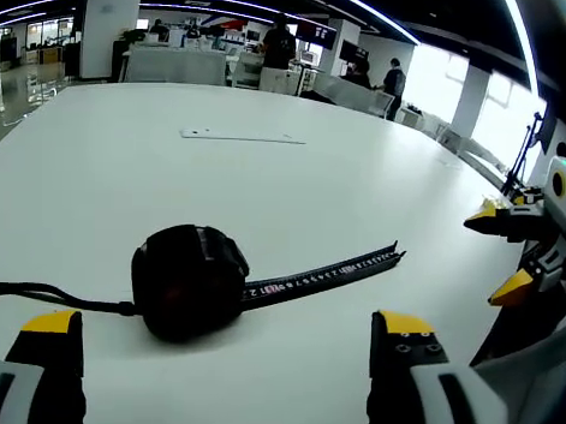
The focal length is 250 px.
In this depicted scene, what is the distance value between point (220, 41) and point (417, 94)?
15.872 feet

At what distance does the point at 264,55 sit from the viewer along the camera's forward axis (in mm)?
2634

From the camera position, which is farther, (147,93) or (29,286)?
(147,93)

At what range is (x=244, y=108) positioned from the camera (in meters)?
0.759

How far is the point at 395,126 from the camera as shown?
1403 millimetres

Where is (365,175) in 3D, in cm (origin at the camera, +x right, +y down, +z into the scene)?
(19.5, -8.1, 56.6)

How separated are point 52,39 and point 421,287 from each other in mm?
6921

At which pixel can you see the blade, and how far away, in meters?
(328, 268), 0.286 meters

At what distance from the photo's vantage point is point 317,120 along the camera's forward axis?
87.2cm

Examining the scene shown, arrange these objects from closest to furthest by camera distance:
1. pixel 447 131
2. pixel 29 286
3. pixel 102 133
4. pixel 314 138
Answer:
1. pixel 29 286
2. pixel 102 133
3. pixel 314 138
4. pixel 447 131

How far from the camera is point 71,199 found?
0.809 feet

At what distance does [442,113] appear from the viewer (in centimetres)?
464.3

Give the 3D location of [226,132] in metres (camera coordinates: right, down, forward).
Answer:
(-0.125, -0.180, 0.544)

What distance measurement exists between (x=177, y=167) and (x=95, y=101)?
50.2 cm

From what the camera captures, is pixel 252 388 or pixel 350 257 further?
pixel 350 257

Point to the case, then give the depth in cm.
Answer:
[188, 280], 14.9 cm

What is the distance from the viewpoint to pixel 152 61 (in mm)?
841

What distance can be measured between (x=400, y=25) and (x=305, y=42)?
3336 mm

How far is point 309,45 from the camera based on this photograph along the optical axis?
3326 millimetres
